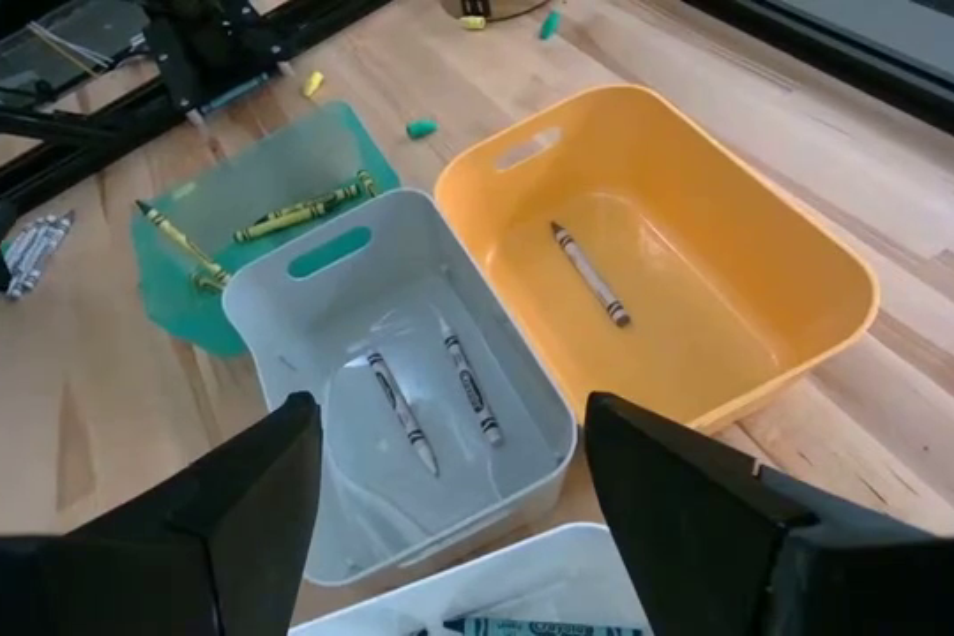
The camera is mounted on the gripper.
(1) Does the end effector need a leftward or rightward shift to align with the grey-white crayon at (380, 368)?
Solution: Left.
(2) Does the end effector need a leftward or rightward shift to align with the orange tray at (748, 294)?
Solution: Right.
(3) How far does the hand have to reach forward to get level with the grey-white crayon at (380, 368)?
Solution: Roughly 24.3 cm.
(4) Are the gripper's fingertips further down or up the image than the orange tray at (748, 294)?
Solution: Down.
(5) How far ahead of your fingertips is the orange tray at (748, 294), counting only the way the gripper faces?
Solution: Roughly 21.0 cm.
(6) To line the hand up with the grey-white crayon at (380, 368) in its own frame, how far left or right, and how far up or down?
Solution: 2.9 cm to the left; 10.7 cm down.
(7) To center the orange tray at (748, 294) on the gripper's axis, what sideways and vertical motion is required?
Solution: 18.1 cm to the right; 4.5 cm down.
